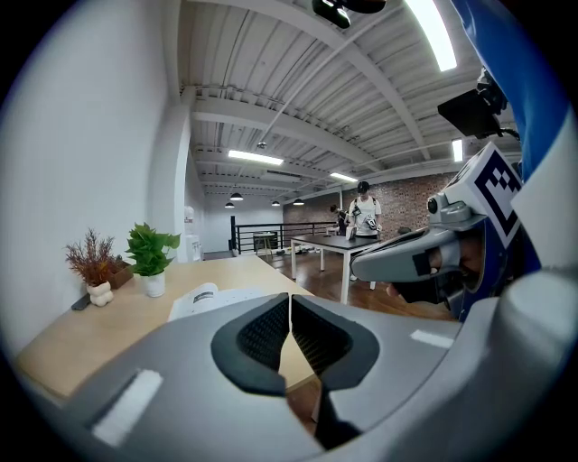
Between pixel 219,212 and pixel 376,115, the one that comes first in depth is pixel 376,115.
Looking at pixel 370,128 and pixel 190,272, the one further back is pixel 370,128.
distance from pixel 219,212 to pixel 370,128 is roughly 593 cm
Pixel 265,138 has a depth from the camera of 283 cm.
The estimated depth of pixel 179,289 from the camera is 47 cm.
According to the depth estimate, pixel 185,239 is 162 cm from the camera.
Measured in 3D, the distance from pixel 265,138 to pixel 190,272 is 321 cm.
